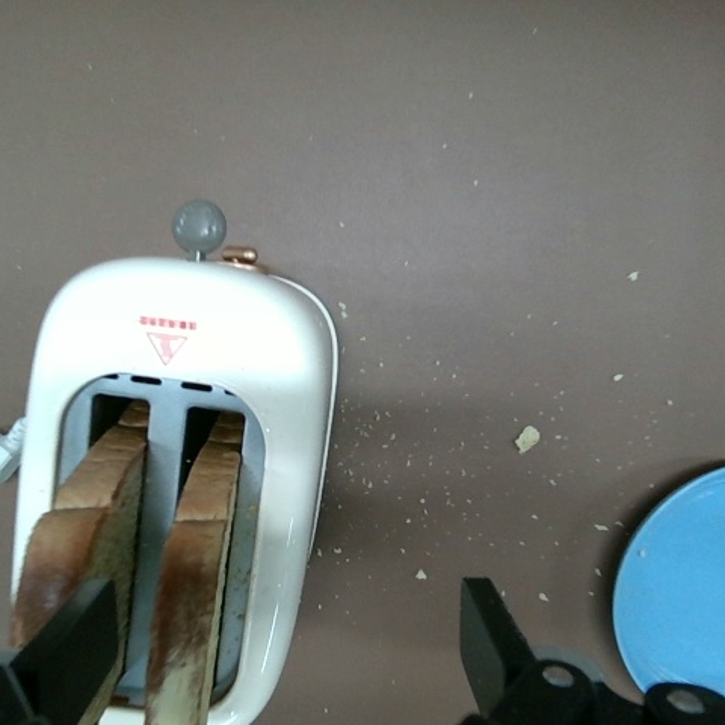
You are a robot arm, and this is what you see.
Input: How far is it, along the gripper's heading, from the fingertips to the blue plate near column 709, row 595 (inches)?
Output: Still 9.2 inches.
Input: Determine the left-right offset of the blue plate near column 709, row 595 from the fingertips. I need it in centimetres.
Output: 27.9 centimetres to the right, roughly.
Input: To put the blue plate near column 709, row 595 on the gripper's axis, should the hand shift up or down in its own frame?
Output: Move the gripper down.
